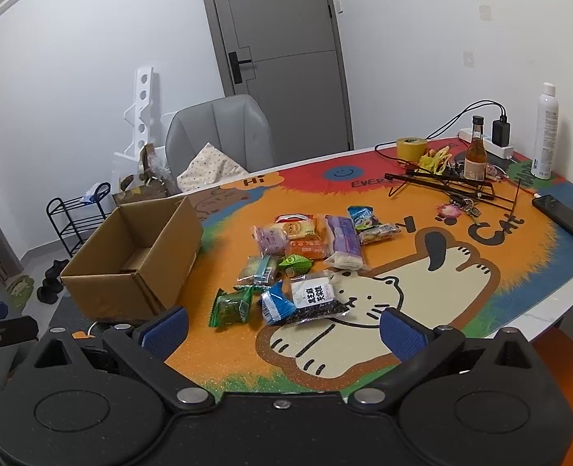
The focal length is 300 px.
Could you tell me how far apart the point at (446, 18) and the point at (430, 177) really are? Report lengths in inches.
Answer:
28.5 in or so.
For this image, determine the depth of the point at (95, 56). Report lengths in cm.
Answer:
Maybe 153.8 cm.
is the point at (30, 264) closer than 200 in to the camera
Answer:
yep
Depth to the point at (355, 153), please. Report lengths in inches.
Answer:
Around 31.0 in.
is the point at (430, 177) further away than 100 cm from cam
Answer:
nope
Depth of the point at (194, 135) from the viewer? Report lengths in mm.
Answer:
I'd say 1235 mm.
